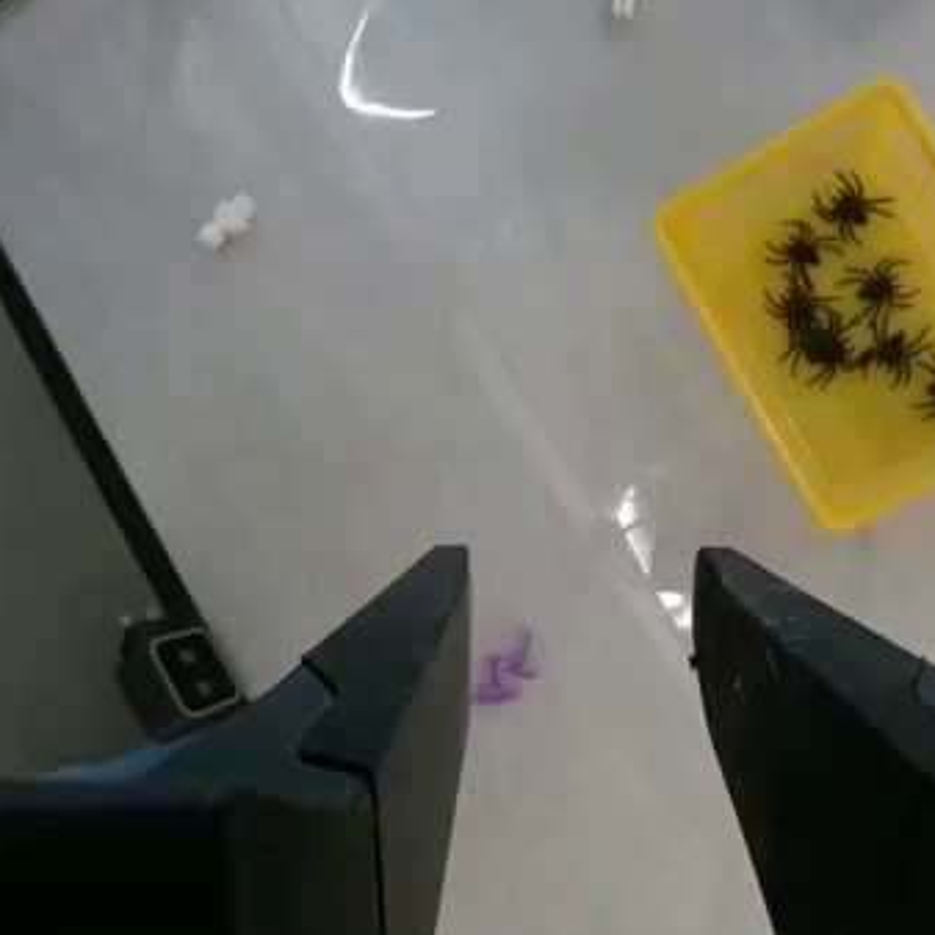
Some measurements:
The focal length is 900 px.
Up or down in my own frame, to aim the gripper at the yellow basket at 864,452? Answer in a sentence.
You'd move down.
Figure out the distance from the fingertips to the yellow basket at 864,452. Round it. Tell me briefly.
13 in from the fingertips.
